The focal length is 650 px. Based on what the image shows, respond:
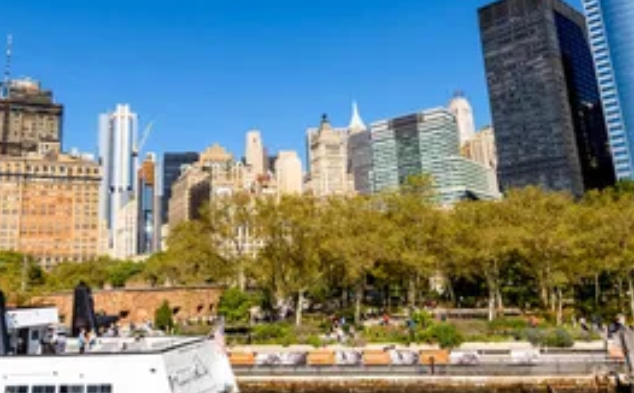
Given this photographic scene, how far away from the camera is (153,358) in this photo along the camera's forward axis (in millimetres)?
32365

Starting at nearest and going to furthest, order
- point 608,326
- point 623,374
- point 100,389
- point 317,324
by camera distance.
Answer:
point 100,389 < point 623,374 < point 608,326 < point 317,324

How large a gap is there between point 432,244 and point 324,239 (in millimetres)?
14751

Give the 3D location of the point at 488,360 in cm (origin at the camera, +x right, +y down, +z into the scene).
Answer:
(1070, 1021, 4451)

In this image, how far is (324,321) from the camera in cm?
7863

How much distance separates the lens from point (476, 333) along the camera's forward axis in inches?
2327

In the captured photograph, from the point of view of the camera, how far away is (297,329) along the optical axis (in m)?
67.6

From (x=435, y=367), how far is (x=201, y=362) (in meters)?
15.4

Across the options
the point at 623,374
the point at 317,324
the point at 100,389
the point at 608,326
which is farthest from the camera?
the point at 317,324

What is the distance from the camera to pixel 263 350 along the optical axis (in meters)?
55.7

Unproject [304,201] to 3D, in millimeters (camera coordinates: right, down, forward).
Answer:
(-1770, 360, 80751)

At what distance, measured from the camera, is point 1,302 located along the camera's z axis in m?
34.7

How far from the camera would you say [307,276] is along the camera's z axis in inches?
3107

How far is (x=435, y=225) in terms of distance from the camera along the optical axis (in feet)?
269

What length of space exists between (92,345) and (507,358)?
26.1 meters

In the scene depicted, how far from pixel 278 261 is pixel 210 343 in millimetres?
42465

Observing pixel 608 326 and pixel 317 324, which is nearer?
pixel 608 326

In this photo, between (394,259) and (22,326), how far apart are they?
4532 centimetres

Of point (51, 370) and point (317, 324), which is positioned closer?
point (51, 370)

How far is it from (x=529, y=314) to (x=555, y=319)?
18.5 feet

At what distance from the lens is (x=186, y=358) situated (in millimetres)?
34945

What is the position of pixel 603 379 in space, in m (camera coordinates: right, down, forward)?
(16.37, 10.32, 40.95)
